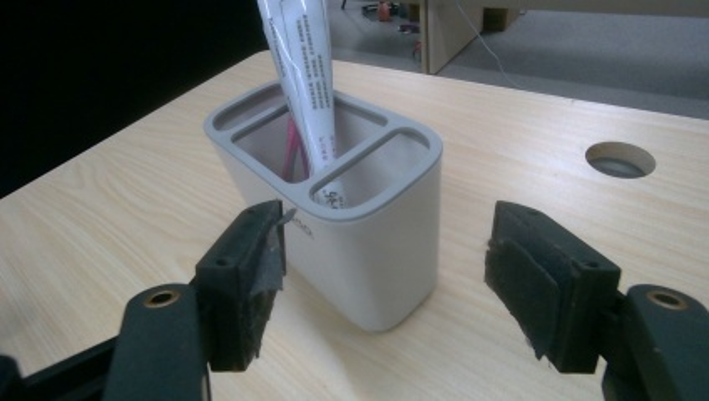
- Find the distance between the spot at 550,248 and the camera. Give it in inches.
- Close to 3 in.
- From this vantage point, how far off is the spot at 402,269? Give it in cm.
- I'd say 19 cm.
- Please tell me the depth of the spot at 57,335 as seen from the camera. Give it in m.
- Close to 0.27 m.
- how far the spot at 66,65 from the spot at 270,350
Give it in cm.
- It comes to 50 cm.
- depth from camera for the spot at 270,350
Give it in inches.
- Roughly 9 in.
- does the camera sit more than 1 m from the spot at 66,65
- No
